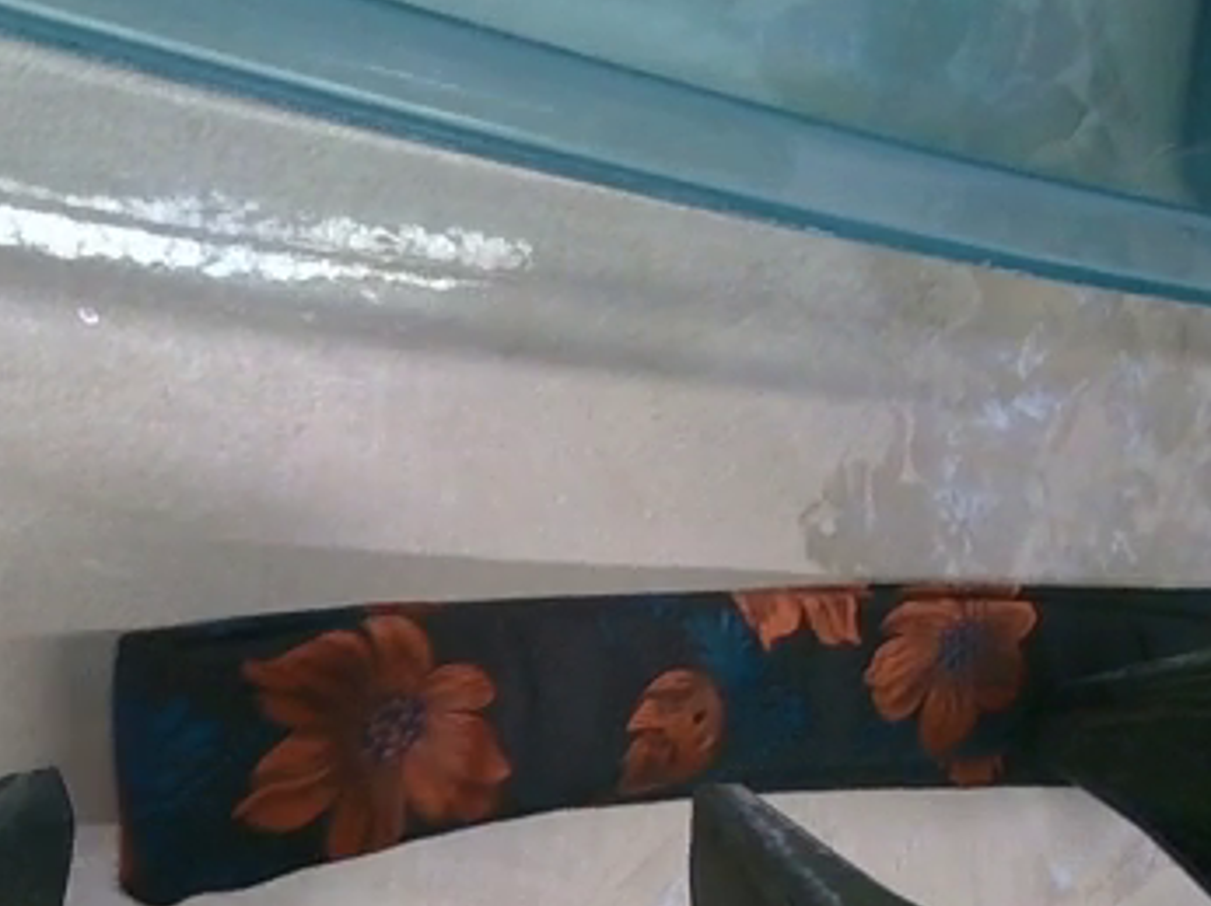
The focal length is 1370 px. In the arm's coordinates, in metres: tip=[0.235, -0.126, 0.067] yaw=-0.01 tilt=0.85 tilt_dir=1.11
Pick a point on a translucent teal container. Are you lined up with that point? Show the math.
Translucent teal container: at (362, 50)
Spot straight below the gripper: (230, 726)
Offset right in the image ≈ -0.011 m (measured parallel to the ground, though from here the point appears right of the landing spot)
Offset up in the image ≈ 0.073 m
Image right, in the arm's axes = (cos(yaw), sin(yaw)) = (cos(-0.01), sin(-0.01)) = (1.000, -0.010)
Image up, in the arm's axes = (-sin(yaw), cos(yaw)) = (0.010, 1.000)
Move = offset right × image right + offset up × image up = -0.011 × (1.000, -0.010) + 0.073 × (0.010, 1.000) = (-0.010, 0.073) m
New position = tip + move = (0.235, -0.126) + (-0.010, 0.073) = (0.225, -0.053) m
Length of the move = √((-0.010)² + 0.073²) = 0.074 m
Lined up (within 0.02 m)? 0.074 ≥ 0.02, so no
